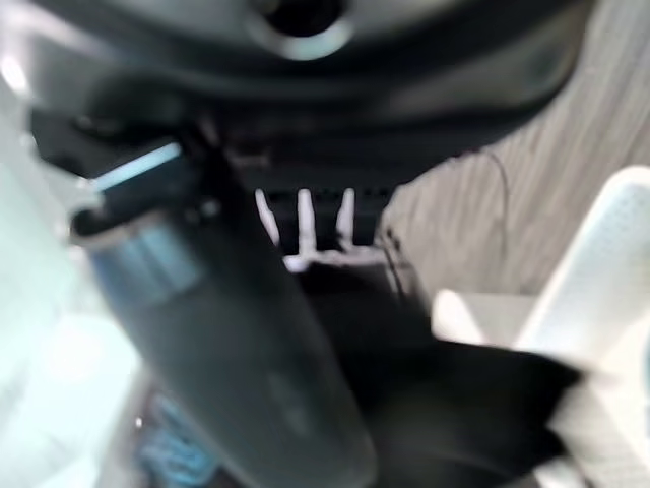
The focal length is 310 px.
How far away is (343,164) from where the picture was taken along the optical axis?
0.287ft

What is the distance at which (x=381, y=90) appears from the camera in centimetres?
6.2

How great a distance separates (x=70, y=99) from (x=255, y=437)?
0.094 m

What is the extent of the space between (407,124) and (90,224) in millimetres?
74

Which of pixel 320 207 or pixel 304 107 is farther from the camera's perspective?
pixel 320 207

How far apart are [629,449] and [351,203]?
0.573 meters

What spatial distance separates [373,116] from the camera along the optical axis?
6.7 centimetres

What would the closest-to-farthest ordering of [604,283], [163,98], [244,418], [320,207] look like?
[163,98], [244,418], [320,207], [604,283]

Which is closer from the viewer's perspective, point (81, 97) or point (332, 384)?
point (81, 97)

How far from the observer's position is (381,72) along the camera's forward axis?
0.060 metres

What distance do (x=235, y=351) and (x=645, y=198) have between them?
42.0 centimetres

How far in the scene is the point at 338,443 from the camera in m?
0.107

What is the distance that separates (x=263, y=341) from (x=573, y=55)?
0.095m

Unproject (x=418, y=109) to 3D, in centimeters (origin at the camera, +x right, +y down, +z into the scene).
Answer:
(2.0, -3.1, 6.6)

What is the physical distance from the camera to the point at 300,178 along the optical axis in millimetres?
96

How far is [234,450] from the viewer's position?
0.088 metres

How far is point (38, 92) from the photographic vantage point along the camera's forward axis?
60 mm

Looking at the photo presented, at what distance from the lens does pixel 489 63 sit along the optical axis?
0.062 metres

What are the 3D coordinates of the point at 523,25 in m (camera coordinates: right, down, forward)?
(0.040, -0.046, 0.062)

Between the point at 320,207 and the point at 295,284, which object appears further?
the point at 320,207

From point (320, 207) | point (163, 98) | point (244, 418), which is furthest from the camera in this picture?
point (320, 207)

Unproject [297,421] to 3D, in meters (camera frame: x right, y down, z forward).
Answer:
(-0.008, 0.050, 0.091)
